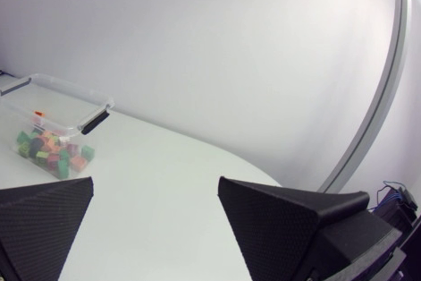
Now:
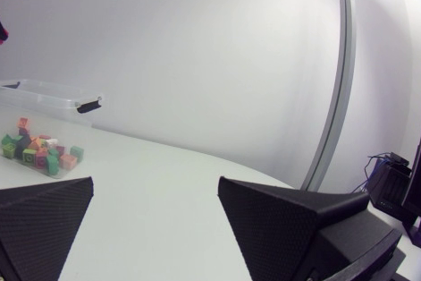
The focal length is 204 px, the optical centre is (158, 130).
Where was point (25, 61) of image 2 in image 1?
[43, 38]
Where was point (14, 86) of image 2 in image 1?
[26, 83]
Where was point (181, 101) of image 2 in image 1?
[203, 93]
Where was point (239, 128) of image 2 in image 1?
[260, 128]
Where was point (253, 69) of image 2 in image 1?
[285, 69]
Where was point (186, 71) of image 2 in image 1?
[211, 62]
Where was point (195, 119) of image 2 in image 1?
[215, 113]
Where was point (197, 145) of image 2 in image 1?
[214, 138]
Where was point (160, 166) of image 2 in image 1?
[169, 165]
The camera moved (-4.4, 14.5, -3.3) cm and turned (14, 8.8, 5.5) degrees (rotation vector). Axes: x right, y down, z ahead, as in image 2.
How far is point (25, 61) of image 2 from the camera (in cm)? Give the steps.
Match in image 1: (43, 38)
Lens distortion: too large to triangulate
Depth by eye ≈ 76.0 cm
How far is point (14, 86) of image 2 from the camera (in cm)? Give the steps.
Match in image 1: (26, 83)
Lens distortion: too large to triangulate
Depth by eye ≈ 47.0 cm
